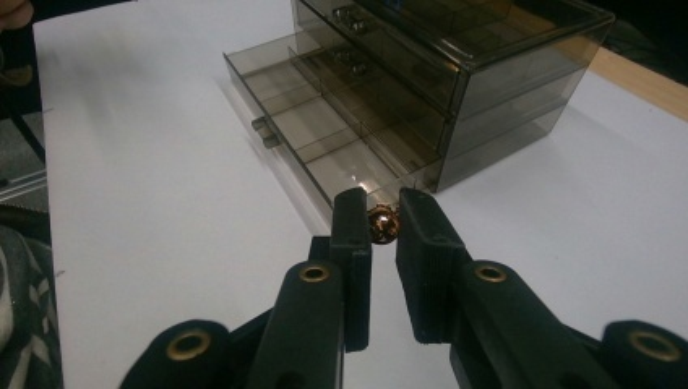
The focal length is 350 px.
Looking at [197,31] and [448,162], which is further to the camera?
[197,31]

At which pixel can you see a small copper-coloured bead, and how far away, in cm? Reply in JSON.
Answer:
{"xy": [382, 224], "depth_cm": 9.2}

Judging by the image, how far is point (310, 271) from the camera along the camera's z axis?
0.227ft

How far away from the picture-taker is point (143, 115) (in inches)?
13.13

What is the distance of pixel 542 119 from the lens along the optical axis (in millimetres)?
279

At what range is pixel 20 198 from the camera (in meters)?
1.25

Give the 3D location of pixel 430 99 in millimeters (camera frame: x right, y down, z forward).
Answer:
(56, -61, 225)

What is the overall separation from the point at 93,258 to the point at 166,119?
149mm

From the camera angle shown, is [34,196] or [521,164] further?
[34,196]

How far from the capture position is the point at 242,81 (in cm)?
31.6

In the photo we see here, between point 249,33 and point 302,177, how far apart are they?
0.901 feet

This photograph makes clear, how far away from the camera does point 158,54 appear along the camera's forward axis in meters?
0.41

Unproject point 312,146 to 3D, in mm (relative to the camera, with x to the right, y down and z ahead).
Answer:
(-27, -40, 301)

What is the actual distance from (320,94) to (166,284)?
21.8 cm

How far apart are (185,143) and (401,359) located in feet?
0.81

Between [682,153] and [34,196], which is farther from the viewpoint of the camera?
[34,196]

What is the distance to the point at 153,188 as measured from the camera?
0.902 feet

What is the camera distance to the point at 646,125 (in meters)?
0.32
